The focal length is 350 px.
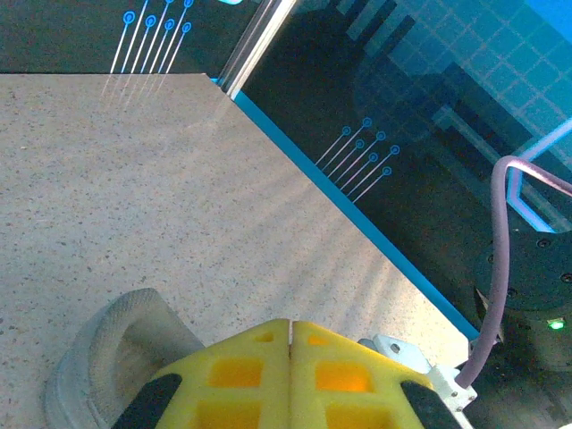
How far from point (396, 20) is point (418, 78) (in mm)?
103

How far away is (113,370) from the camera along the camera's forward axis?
17.9cm

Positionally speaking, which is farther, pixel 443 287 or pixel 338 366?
pixel 443 287

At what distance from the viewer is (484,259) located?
0.692 feet

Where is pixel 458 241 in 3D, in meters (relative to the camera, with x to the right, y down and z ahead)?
(0.326, 0.052, 0.652)

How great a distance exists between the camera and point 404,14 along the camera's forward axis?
0.574m

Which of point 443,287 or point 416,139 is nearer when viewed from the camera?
point 416,139

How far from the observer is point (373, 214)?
71.0 cm

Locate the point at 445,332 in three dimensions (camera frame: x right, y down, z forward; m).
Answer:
(0.273, 0.203, 0.590)

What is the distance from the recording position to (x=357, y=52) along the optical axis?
0.625 m

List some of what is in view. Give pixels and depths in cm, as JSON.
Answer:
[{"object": "grey padded heel collar", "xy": [116, 349], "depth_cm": 18.1}]

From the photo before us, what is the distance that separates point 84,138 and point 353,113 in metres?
0.461

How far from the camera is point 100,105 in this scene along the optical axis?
0.442 metres

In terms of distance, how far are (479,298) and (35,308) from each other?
30.8 cm

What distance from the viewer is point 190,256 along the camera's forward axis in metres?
0.375

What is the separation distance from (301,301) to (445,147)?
1.276 ft

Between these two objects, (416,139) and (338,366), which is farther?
(416,139)

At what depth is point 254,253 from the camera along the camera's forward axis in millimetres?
438
